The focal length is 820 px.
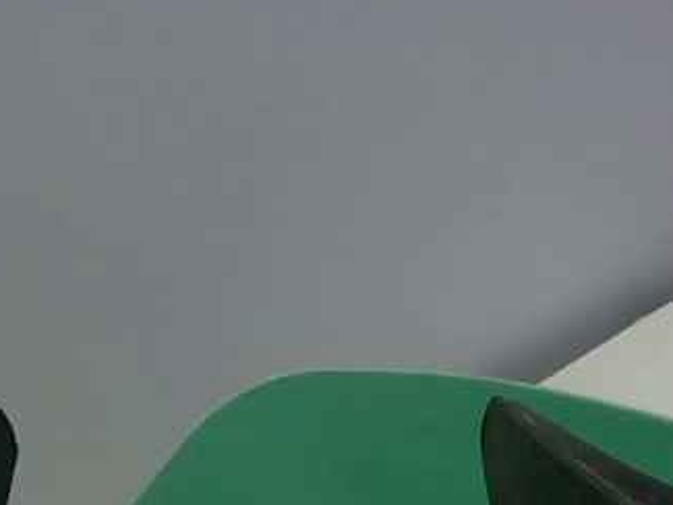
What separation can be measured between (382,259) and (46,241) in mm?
214

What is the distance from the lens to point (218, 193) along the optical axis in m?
0.46

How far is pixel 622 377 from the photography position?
612 millimetres

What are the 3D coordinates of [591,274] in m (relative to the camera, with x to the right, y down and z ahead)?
(0.192, 0.017, 0.636)

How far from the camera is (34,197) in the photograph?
1.358ft

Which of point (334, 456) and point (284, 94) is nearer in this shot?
point (334, 456)

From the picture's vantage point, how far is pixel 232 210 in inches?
18.54

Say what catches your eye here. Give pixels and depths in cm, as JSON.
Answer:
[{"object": "bin", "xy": [440, 497], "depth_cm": 31.0}]

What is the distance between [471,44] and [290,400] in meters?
0.28

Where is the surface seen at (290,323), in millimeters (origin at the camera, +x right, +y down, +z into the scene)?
(-30, 46, 522)

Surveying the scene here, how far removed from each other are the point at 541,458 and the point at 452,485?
19.6 cm

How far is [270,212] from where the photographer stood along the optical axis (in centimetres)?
48.3

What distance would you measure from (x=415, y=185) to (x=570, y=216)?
0.14 m

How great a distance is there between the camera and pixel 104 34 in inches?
15.77

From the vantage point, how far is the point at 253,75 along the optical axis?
1.463 ft

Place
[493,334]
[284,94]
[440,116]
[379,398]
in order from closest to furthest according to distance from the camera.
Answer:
[379,398], [284,94], [440,116], [493,334]

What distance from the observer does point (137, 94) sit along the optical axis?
41.9 centimetres
